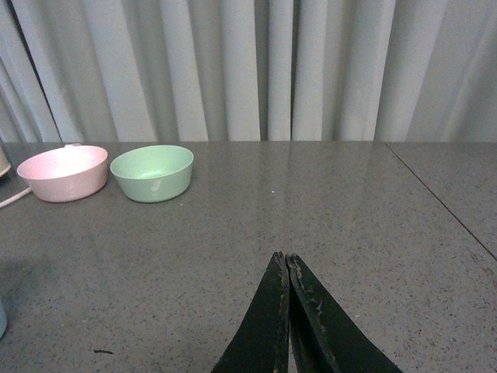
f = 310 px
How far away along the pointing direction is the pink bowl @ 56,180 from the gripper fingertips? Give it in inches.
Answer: 11.2 inches.
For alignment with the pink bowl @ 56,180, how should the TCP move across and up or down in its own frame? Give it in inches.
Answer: 10.5 inches left, 4.9 inches down.
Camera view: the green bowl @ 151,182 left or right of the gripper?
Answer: Left.
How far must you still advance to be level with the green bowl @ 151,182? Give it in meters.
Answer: 0.279 meters.
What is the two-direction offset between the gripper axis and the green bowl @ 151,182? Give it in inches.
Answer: 5.4 inches left, 4.9 inches down.
